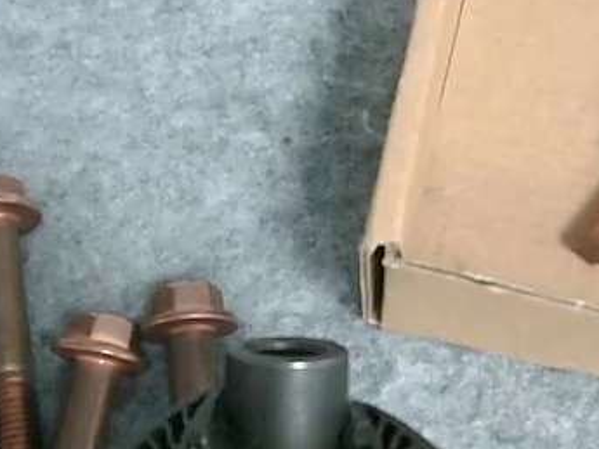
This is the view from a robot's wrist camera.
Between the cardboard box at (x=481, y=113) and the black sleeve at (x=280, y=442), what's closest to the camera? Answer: The black sleeve, I think.
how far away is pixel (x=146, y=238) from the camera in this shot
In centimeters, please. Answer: Around 18.2 centimetres.
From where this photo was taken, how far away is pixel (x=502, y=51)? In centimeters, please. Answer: Somewhere near 19.9 centimetres.
